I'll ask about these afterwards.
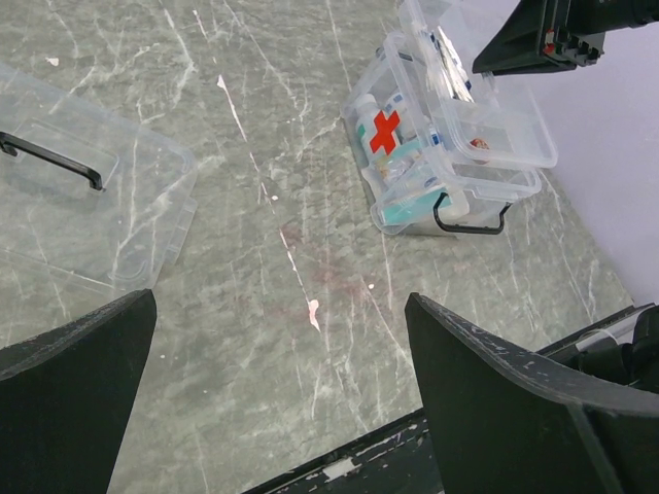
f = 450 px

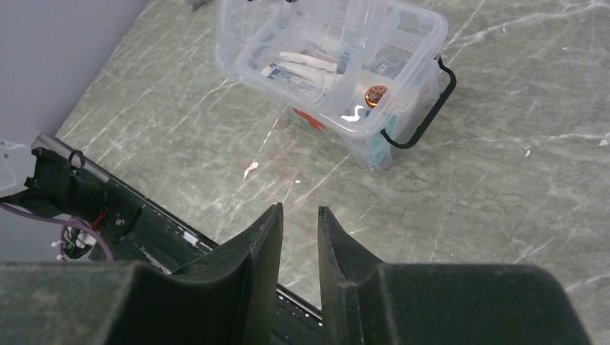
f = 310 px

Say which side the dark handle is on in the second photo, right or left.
Right.

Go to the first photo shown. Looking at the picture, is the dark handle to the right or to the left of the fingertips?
Left.

